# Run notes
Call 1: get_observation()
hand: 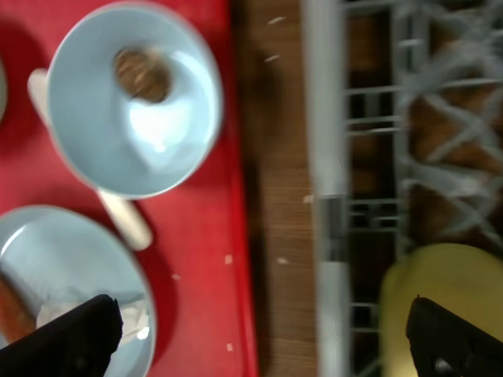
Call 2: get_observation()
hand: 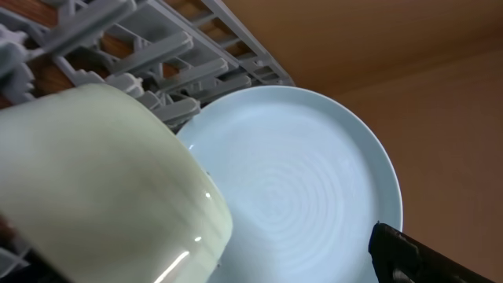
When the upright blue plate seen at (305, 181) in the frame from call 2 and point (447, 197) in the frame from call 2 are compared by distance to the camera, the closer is the upright blue plate seen at (305, 181) in the frame from call 2.
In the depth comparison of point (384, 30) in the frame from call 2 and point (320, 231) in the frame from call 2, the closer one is point (320, 231) in the frame from call 2.
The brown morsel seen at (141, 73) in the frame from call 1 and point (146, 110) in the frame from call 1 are 3.6 cm apart.
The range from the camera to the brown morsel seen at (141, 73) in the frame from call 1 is 22.8 cm.
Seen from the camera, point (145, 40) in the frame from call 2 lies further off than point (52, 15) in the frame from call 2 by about 7.0 cm.
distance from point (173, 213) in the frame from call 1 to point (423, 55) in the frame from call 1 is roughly 20.4 cm
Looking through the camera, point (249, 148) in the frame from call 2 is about 21.8 cm away.
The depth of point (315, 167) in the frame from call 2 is 21.0 cm.
